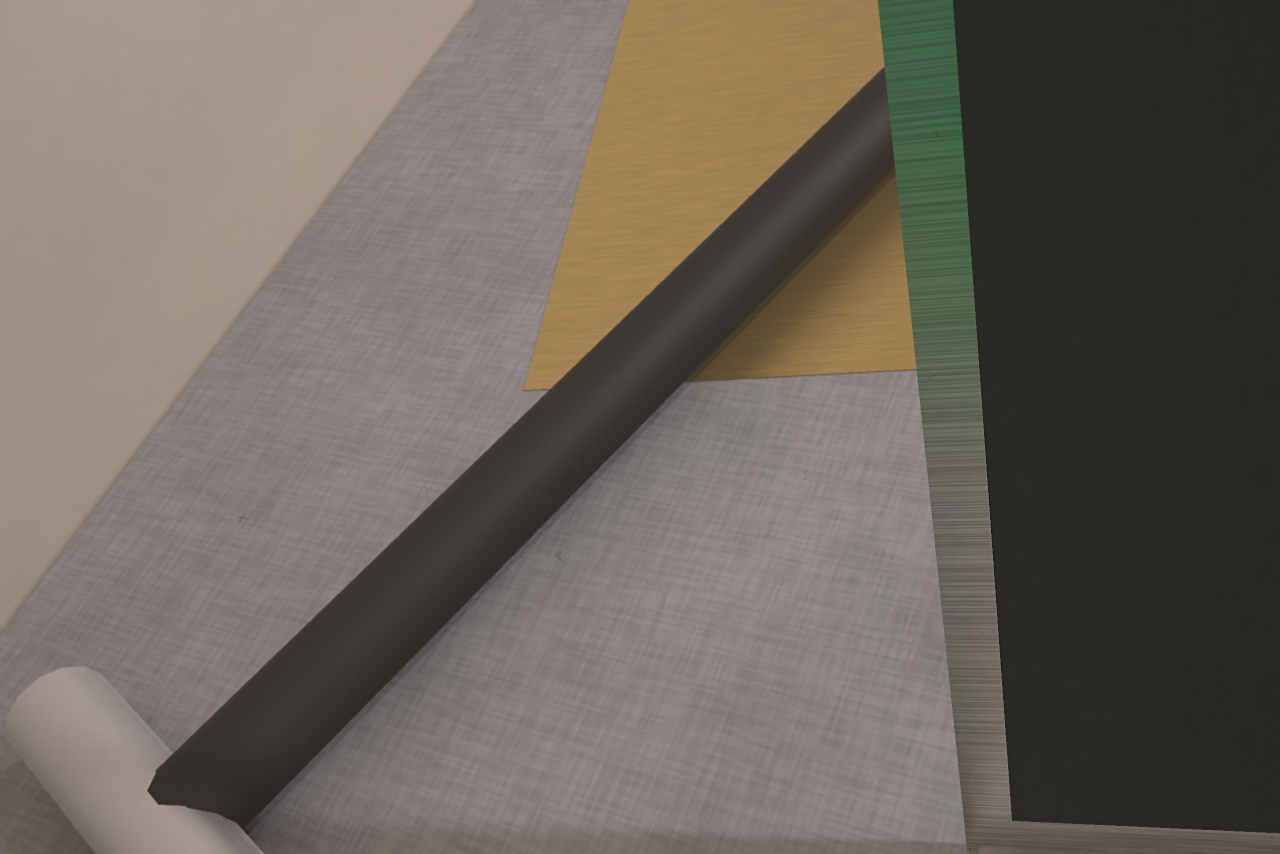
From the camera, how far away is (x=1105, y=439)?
191mm

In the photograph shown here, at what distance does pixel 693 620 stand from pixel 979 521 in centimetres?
12.4

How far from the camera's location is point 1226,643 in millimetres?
210

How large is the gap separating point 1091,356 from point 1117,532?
0.109 ft

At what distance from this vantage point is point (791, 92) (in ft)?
1.449

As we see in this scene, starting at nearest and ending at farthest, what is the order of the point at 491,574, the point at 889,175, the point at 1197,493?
the point at 1197,493 < the point at 491,574 < the point at 889,175

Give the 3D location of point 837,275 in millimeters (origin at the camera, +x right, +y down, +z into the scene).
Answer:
(58, -45, 381)

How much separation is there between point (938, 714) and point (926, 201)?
0.149m

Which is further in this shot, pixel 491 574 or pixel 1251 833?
pixel 491 574

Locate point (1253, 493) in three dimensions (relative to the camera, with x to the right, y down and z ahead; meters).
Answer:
(0.091, 0.010, 0.192)

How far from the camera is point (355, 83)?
575mm

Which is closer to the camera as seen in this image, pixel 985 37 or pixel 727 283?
pixel 985 37

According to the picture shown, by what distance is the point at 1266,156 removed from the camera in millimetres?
161

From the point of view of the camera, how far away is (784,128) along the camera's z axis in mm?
430

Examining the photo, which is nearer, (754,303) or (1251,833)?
(1251,833)

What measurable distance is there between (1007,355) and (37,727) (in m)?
0.253

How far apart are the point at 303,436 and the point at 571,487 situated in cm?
10.3

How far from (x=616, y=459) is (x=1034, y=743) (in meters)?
0.155

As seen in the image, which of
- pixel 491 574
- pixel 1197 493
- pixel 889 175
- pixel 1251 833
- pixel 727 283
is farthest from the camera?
pixel 889 175

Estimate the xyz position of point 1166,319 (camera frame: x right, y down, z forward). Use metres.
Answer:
(0.072, -0.015, 0.178)

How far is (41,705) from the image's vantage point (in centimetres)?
32.0

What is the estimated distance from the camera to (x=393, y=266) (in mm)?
438

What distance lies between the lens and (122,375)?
19.08 inches
